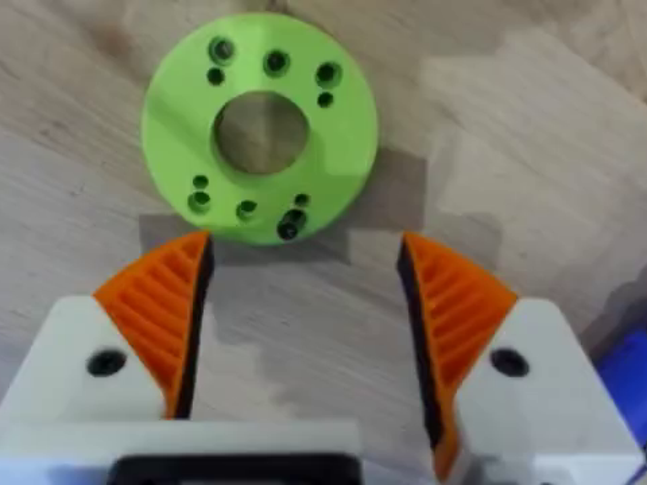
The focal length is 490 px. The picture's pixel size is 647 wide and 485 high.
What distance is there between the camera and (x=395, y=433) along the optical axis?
282 millimetres

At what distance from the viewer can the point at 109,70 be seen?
186 millimetres

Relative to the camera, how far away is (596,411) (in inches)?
3.78

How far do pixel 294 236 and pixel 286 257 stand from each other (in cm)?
3.1

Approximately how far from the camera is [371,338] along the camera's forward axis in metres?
0.254

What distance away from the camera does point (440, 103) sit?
0.681 ft

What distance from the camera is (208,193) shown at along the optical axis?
0.190 meters

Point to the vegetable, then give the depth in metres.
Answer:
(260,128), 0.201 metres

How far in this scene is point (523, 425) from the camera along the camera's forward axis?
0.303 feet

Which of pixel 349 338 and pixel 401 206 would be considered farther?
pixel 349 338

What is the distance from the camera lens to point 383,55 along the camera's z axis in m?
0.197

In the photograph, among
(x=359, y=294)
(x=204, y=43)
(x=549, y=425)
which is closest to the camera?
(x=549, y=425)

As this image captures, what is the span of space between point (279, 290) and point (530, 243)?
12.2 centimetres

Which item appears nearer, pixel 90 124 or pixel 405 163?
pixel 90 124

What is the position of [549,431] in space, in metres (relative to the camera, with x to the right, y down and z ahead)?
(0.040, 0.034, 0.091)

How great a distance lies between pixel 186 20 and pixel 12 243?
0.123 meters

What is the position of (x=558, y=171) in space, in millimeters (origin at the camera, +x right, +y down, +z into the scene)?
(105, -32, 227)

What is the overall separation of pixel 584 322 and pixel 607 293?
0.019 m
